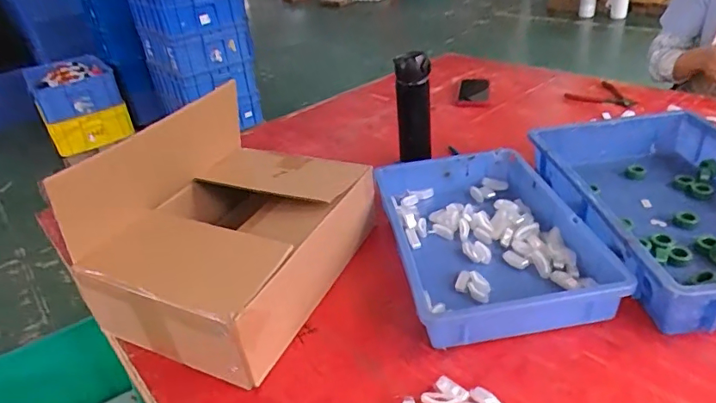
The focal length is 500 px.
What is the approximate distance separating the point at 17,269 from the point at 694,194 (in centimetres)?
227.4

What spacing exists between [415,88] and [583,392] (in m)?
0.540

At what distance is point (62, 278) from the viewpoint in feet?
6.222

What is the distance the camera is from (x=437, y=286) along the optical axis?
2.143 feet

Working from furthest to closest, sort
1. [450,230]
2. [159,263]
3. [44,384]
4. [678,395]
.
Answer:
[44,384], [450,230], [159,263], [678,395]

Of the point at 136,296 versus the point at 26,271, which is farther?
the point at 26,271

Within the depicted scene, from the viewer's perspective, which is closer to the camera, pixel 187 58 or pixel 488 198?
pixel 488 198

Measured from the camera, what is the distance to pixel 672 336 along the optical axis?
1.824 feet

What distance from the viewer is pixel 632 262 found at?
0.603 metres

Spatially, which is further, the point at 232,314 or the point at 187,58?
the point at 187,58

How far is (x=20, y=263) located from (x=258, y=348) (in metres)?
1.945

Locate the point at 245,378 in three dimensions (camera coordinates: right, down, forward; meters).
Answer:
(-0.124, 0.195, 0.550)

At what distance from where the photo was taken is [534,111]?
112.7cm

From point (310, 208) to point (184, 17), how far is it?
1935 mm

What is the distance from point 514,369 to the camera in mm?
541

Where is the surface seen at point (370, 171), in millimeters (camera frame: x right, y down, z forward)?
(19, -45, 761)

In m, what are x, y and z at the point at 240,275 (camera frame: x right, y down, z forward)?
(-0.128, 0.081, 0.544)

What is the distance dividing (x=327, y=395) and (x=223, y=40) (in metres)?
2.335

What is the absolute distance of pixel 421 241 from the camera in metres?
0.758

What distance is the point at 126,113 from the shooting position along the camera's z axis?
262.5 centimetres

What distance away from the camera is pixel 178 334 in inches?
21.69

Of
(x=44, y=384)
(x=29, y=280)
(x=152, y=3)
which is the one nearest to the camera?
(x=44, y=384)

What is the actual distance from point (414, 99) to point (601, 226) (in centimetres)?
37.0
